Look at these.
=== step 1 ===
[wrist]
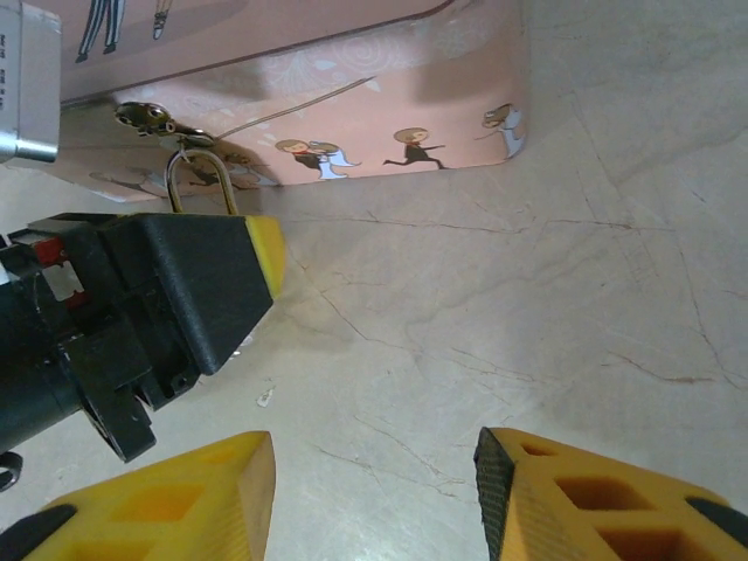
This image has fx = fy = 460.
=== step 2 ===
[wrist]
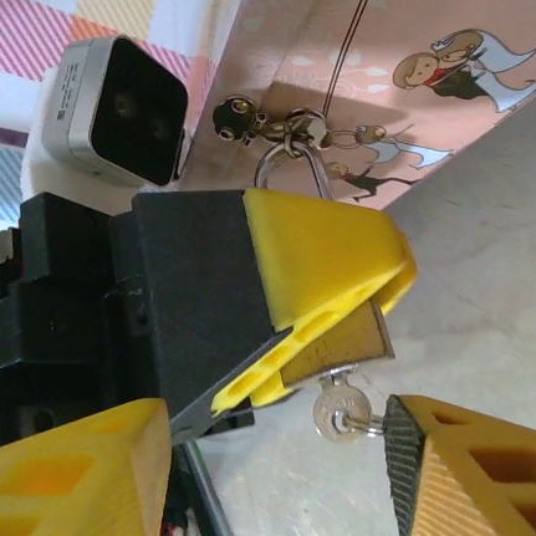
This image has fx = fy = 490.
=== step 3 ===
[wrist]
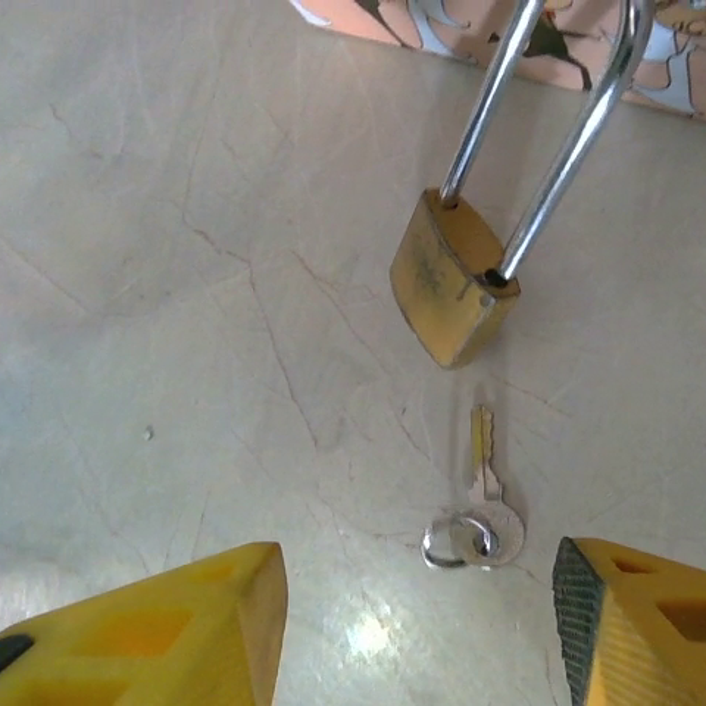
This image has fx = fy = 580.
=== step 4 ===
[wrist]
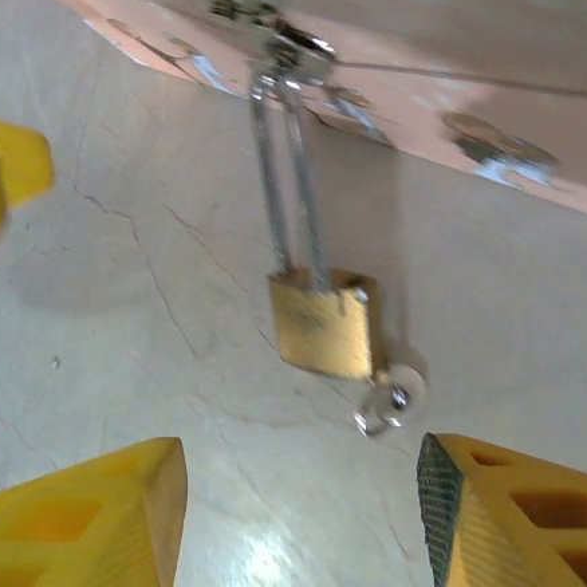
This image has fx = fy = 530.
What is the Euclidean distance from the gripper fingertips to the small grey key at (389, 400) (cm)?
5.3 centimeters
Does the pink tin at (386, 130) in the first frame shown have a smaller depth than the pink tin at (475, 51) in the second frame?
no
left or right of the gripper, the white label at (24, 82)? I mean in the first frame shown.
left
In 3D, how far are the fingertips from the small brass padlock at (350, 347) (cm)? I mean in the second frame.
3.4 centimeters
